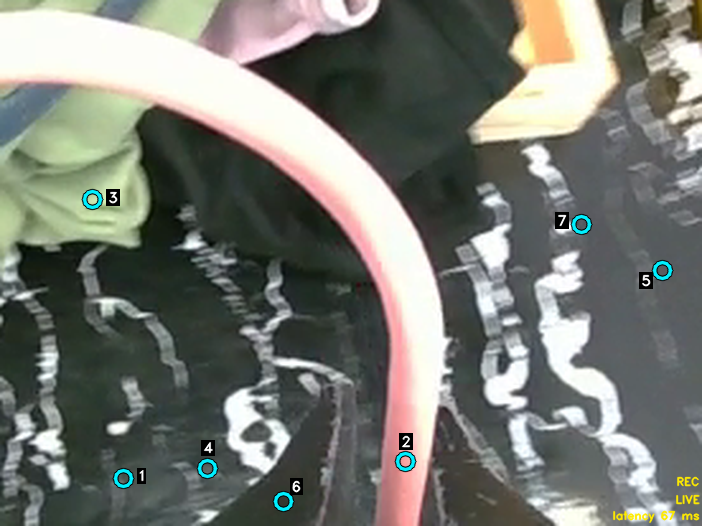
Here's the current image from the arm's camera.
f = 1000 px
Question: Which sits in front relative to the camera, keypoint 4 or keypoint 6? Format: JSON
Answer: {"answer": "keypoint 6"}

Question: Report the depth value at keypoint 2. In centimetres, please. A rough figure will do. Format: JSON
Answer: {"answer_cm": 11}

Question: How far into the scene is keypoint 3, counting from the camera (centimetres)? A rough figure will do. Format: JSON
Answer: {"answer_cm": 40}

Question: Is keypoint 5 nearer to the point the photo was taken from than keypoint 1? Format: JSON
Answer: {"answer": false}

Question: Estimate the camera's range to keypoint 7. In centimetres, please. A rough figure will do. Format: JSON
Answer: {"answer_cm": 55}

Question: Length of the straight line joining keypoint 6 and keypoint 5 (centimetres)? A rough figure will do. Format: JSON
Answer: {"answer_cm": 48}

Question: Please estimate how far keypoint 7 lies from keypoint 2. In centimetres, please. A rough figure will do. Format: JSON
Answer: {"answer_cm": 45}

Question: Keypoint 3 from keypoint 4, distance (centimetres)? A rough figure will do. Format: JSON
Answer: {"answer_cm": 14}

